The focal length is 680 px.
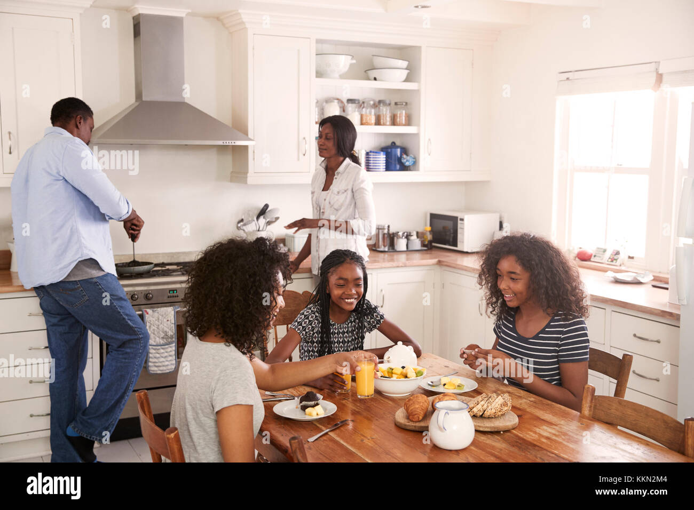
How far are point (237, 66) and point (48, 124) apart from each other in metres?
1.11

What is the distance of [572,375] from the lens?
2125mm

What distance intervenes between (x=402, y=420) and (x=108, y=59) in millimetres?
2895

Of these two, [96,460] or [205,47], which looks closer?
[96,460]

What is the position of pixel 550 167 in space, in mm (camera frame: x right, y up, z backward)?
(1240, 531, -4137)

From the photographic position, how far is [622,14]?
141 inches

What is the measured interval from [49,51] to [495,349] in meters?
2.65

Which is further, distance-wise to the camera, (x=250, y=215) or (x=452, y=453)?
(x=250, y=215)

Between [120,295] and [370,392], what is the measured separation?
1.52 m

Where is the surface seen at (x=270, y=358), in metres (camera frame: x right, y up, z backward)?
(-0.27, -0.36, -2.37)

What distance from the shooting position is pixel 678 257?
9.04 feet

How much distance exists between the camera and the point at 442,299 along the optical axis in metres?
4.26

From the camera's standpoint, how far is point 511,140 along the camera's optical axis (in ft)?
14.6

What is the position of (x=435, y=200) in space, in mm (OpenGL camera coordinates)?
(637, 392, -4871)

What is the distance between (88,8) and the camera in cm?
359

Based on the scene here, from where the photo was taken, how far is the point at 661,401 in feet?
9.58

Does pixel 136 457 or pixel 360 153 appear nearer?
pixel 136 457

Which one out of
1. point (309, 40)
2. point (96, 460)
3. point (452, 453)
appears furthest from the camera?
point (309, 40)

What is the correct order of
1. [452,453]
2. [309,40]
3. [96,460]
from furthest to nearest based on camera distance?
1. [309,40]
2. [96,460]
3. [452,453]

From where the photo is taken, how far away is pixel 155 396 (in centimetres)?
354

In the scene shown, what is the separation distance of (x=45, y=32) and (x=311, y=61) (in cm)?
143

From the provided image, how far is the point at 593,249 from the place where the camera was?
157 inches

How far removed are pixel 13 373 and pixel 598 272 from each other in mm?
3070
